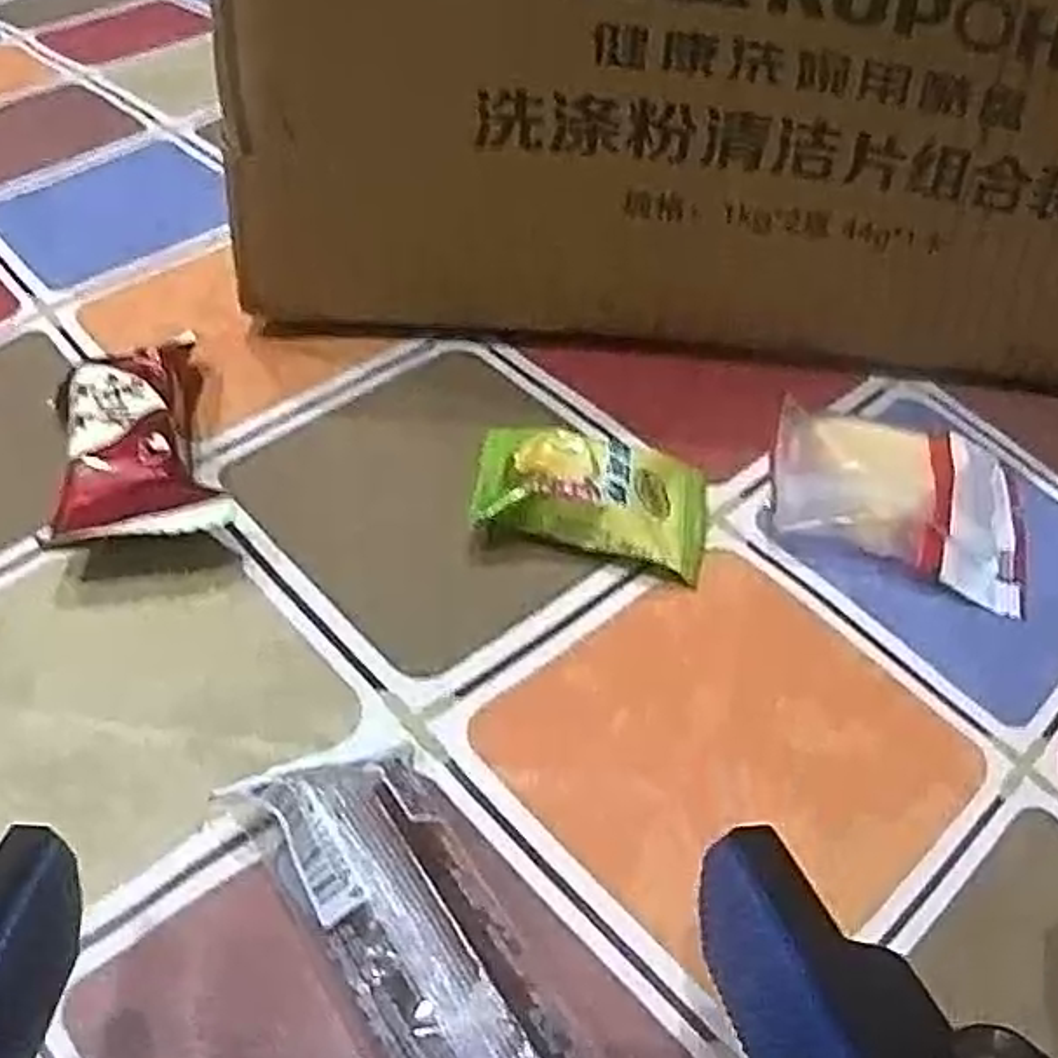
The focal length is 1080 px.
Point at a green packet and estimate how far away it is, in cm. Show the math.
Pixel: (551, 483)
Endpoints: (478, 465), (705, 527)
Span in the image = √((705 - 478)² + (527 - 465)²) = 235 px
True span ≈ 4.4 cm
Distance from the camera = focal length × true span / span in the image = 1080 × 4.4 / 235 = 20.2 cm
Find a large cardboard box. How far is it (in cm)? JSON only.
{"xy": [706, 2], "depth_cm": 17.1}
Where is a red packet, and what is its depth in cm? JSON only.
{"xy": [124, 412], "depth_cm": 19.6}
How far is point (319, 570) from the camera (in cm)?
19.3
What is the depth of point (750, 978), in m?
0.10
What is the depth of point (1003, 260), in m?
0.20
